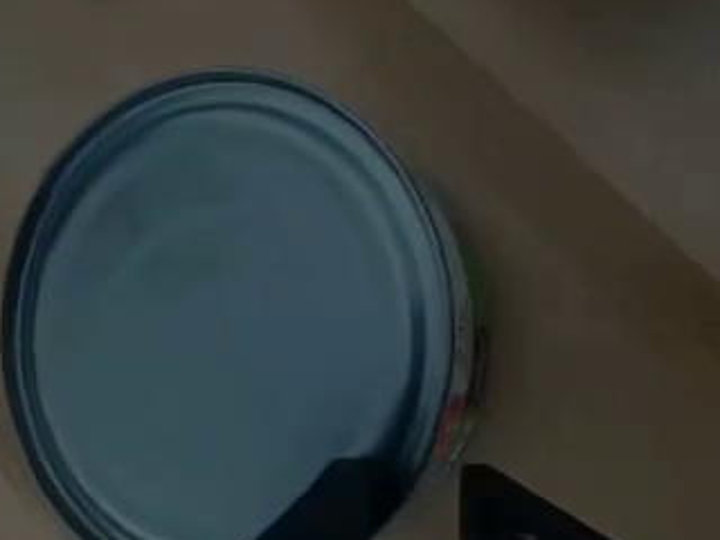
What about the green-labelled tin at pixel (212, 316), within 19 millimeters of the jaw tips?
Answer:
No
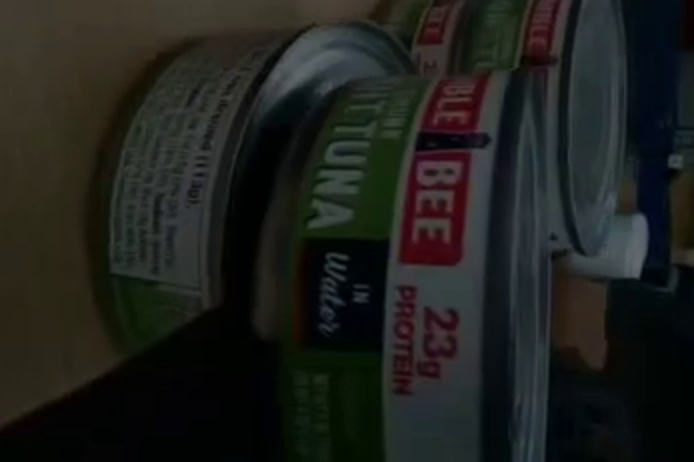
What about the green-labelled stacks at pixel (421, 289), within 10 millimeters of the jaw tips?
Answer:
No
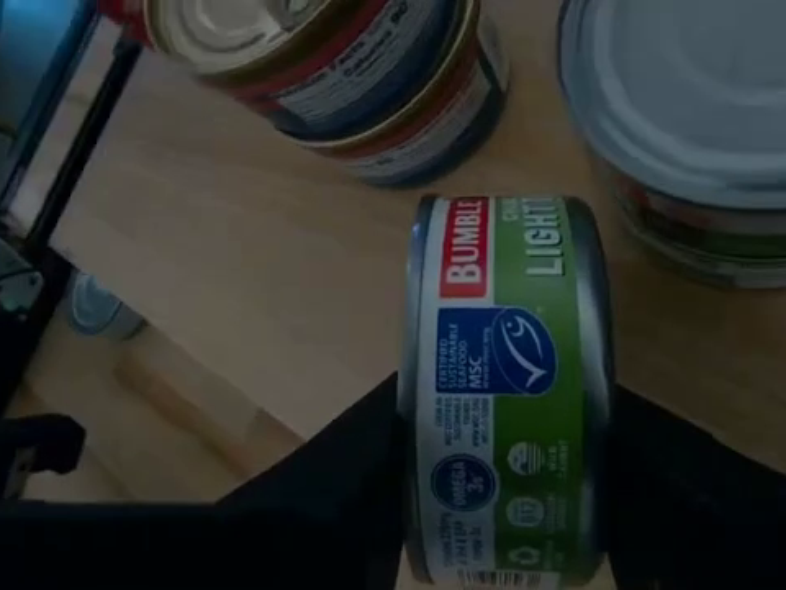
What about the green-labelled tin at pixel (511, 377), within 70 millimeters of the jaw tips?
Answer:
Yes
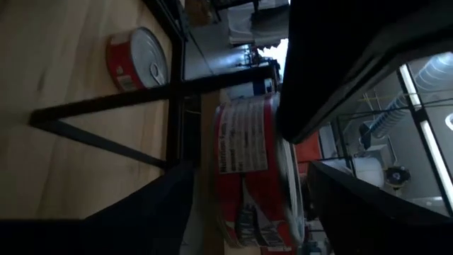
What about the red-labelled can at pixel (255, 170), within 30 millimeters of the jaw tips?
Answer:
Yes
